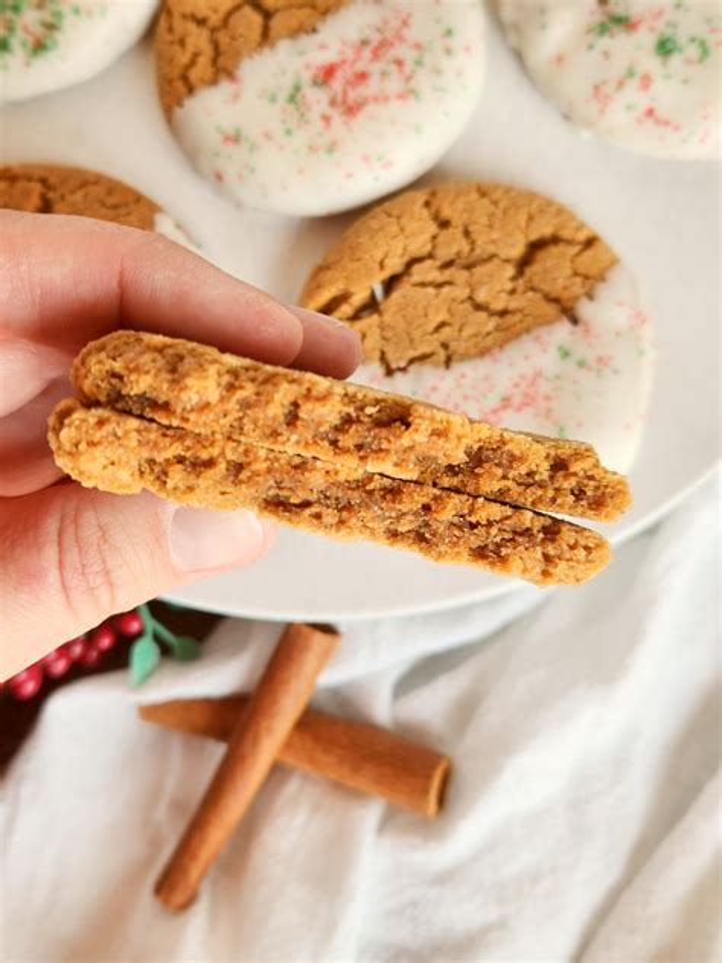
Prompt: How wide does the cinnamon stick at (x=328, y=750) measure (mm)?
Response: 12 mm

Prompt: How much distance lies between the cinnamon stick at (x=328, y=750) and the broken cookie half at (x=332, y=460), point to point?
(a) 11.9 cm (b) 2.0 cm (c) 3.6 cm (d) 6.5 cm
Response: a

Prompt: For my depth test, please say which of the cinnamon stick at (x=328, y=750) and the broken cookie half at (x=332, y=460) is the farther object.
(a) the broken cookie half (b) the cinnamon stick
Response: b

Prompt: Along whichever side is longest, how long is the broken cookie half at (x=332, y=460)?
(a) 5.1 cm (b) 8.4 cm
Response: b

